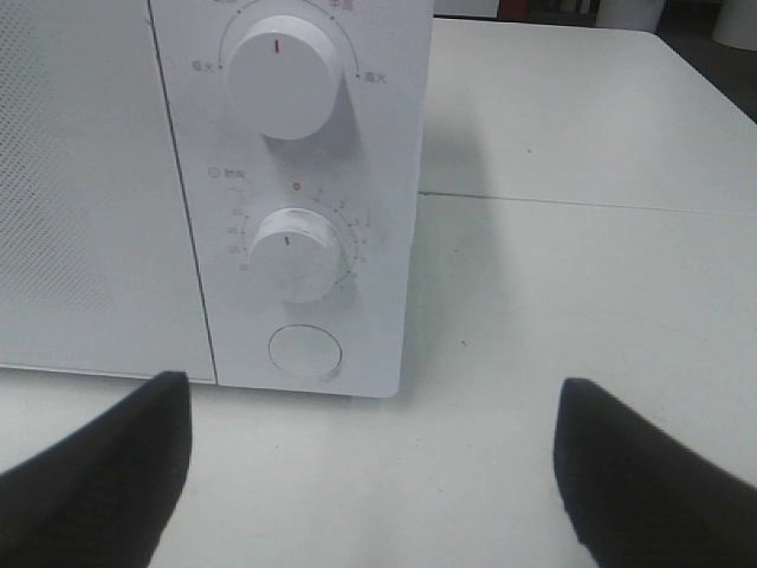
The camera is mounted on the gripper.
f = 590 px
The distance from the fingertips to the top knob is 4.8 inches.
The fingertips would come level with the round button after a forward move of 5.9 inches.
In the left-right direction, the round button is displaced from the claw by 1.3 inches to the left.
